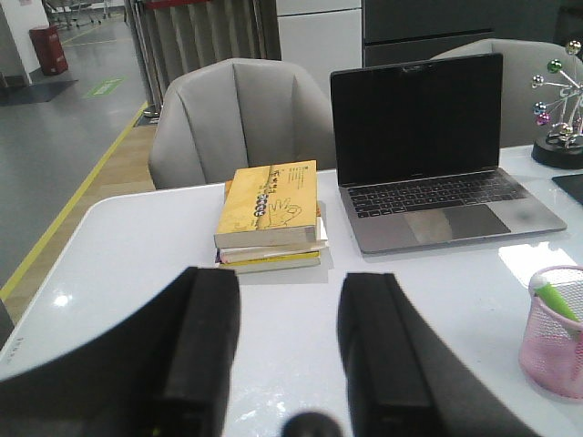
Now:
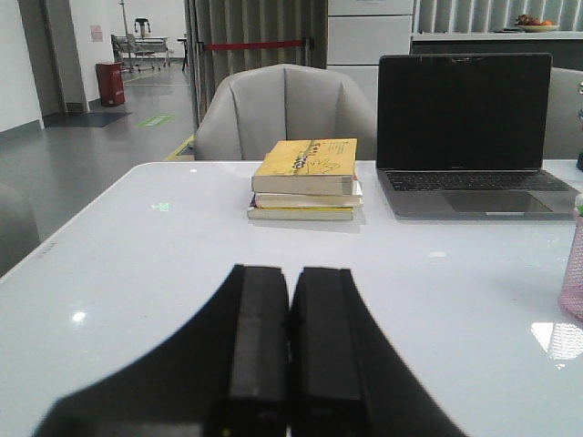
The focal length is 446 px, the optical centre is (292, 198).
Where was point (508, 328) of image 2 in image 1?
hidden
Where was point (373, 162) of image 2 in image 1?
[334, 172]
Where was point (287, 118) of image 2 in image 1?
[243, 119]
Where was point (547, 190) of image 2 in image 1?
[504, 200]
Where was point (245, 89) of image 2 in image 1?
[194, 94]
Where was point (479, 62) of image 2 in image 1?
[431, 69]
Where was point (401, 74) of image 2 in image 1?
[353, 88]
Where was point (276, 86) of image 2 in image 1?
[227, 87]
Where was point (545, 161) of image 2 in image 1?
[502, 152]
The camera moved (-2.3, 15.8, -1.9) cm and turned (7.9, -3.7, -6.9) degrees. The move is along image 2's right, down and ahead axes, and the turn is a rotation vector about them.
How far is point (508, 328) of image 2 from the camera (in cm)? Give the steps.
In image 1: hidden, so can't triangulate
Depth by eye ~ 41.5 cm
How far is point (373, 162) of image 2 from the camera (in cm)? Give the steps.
In image 1: (334, 172)
Lens distortion: small
Without the rotation = (334, 172) rotated by (-7.9, 3.7, 6.9) degrees = (363, 241)
Disparity in y = 241 - 162 = 79 px
Pixels from centre = 241 - 198 = 43 px
Depth = (focal length * move down - pixels from centre * move ahead) / disparity = (446 * 15.8 - 43 * (-1.9)) / 79 = (7046.8 - (-81.7)) / 79 = 7128.5 / 79 = 90.2 cm
